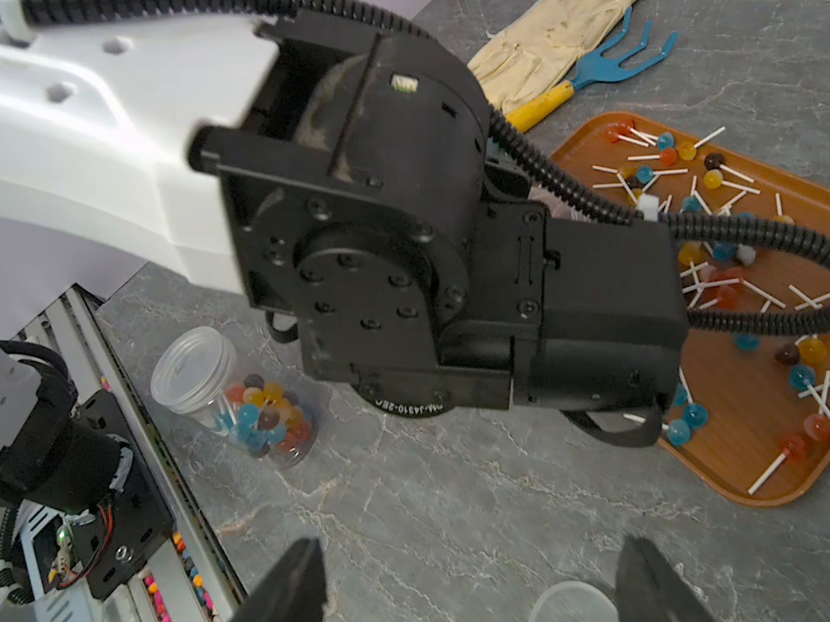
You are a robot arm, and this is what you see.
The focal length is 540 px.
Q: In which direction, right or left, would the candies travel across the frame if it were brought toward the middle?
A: Left.
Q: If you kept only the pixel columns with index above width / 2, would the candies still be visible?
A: Yes.
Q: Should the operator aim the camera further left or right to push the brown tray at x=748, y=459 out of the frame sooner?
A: Left.
